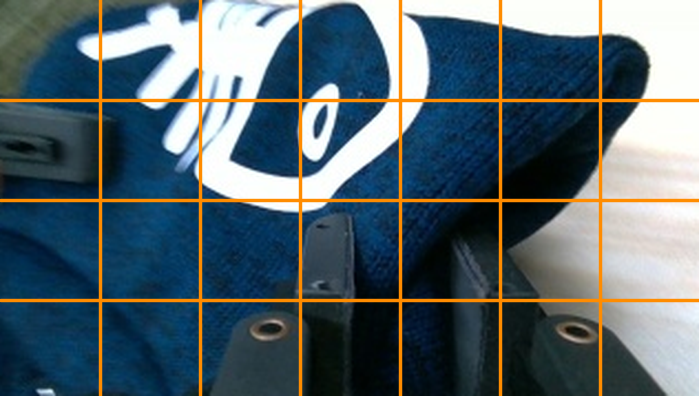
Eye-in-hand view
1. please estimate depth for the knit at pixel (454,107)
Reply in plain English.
About 9.1 centimeters from the camera.
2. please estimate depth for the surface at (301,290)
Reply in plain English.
About 6.9 centimeters from the camera.
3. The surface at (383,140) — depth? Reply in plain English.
About 9.8 centimeters.
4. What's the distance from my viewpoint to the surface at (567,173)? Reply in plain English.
Estimated at 10.3 centimeters.
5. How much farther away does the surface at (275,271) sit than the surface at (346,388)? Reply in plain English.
About 3.0 centimeters.
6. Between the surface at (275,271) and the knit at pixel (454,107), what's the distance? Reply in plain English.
They're about 4.9 centimeters apart.
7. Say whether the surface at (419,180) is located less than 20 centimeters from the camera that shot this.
yes
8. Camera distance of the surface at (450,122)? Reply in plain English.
About 9.0 centimeters.
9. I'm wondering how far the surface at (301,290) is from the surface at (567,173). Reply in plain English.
Around 6.6 centimeters, point to point.
